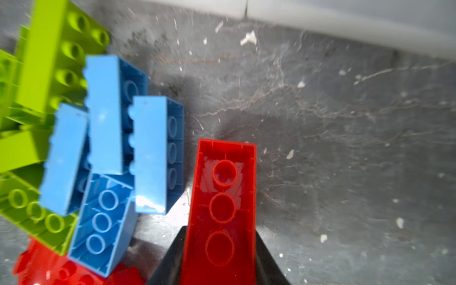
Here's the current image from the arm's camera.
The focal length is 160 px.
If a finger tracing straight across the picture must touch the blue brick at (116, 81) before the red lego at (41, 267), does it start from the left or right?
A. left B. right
B. right

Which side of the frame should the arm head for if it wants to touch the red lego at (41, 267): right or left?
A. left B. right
A. left

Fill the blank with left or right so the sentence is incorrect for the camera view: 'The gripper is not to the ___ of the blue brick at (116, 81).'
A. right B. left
A. right

